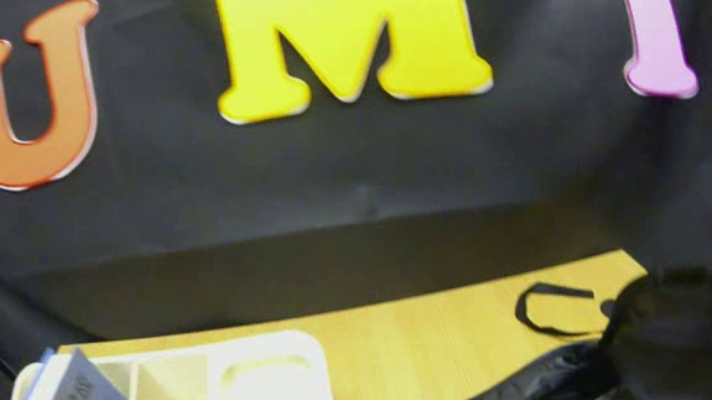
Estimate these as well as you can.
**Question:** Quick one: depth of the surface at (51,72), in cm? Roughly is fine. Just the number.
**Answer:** 39

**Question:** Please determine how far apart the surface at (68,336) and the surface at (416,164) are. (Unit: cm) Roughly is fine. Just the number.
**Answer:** 72

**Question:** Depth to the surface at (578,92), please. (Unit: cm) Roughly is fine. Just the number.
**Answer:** 47

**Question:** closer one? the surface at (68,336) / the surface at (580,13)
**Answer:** surface at (580,13)

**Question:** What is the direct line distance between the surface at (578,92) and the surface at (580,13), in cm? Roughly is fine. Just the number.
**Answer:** 13

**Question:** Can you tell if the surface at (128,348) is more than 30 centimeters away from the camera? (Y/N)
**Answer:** Y

